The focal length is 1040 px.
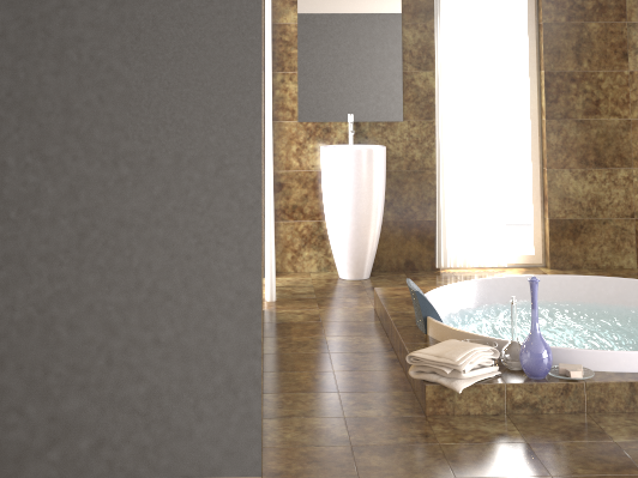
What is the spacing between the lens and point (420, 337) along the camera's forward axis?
5.36 meters

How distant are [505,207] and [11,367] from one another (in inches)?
282

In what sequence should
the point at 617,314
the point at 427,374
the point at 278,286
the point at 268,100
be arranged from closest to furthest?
the point at 427,374 < the point at 617,314 < the point at 268,100 < the point at 278,286

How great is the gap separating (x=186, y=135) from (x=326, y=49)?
12.8ft

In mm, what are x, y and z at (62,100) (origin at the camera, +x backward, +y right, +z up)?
(-3720, -920, 487)

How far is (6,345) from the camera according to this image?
12.6 ft

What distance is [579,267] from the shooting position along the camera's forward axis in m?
7.84

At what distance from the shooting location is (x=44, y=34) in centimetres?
368

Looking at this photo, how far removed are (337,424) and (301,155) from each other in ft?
11.2

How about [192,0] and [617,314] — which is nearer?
[192,0]

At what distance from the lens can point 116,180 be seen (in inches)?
149

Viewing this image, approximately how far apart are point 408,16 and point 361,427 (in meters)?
3.86

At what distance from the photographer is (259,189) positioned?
3.80 m

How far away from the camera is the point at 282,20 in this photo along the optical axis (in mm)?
7463

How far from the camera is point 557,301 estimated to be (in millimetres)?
6369

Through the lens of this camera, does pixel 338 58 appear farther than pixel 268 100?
Yes

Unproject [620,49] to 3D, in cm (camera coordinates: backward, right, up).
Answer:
(-762, 224, 137)

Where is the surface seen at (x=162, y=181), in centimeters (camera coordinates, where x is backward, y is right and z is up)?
(-378, -56, 20)

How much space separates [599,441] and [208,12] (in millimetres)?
2213

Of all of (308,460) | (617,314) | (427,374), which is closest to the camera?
(308,460)

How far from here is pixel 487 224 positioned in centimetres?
773

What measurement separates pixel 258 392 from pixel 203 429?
23 cm

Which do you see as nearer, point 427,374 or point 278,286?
point 427,374
